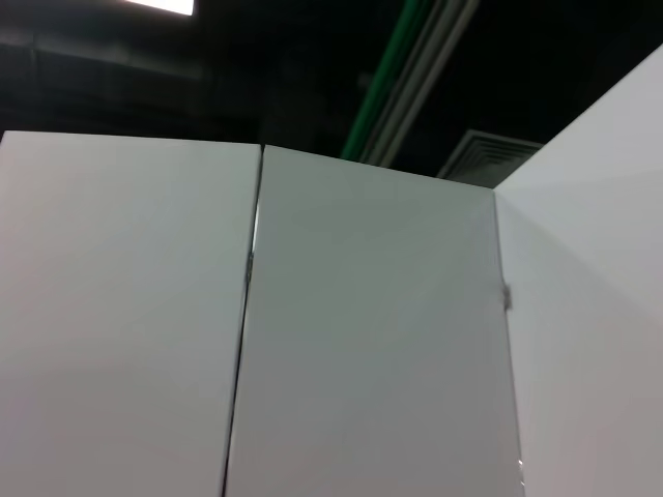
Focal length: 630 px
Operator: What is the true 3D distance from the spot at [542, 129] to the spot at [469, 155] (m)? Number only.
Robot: 0.42
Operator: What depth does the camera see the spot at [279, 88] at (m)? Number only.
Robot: 3.67
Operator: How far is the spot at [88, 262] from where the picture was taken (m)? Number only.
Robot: 0.88
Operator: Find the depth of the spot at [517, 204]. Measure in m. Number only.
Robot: 0.99
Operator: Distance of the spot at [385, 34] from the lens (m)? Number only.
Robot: 3.33
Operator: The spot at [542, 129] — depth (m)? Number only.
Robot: 3.31
